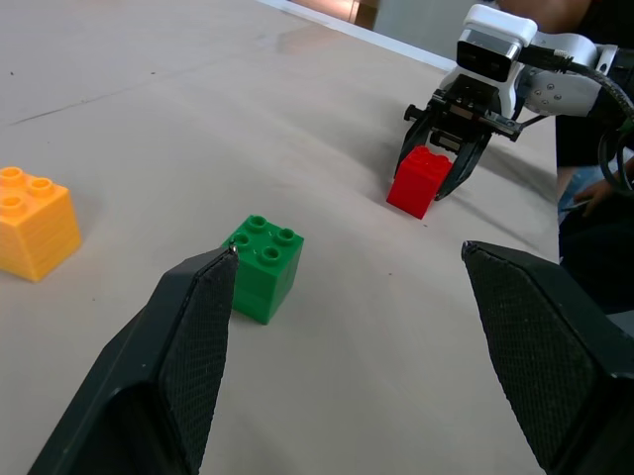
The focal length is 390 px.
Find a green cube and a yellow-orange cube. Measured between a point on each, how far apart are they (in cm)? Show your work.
Green cube: at (269, 247), depth ≈ 18.0 cm
Yellow-orange cube: at (41, 235), depth ≈ 17.6 cm
Gap in the image plane ≈ 10.4 cm
Depth gap = 18.0 − 17.6 = 0.4 cm
Distance = √(gap in the image plane² + depth gap²) = √(10.4² + 0.4²) = 10.4 cm
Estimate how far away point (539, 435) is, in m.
0.069
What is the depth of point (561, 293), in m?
0.069
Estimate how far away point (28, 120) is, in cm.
27.4
